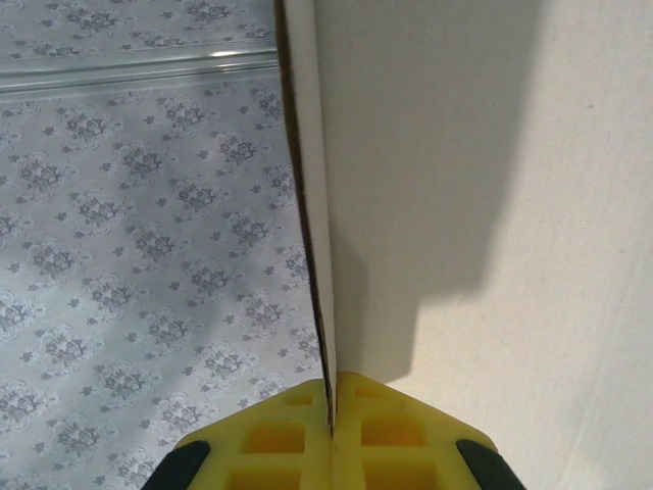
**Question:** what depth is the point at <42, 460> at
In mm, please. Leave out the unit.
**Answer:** 503

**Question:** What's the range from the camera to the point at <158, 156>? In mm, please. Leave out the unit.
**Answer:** 548

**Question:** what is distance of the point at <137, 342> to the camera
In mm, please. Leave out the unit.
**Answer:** 529

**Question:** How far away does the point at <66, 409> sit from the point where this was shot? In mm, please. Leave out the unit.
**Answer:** 511

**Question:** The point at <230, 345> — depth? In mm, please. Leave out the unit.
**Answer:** 547

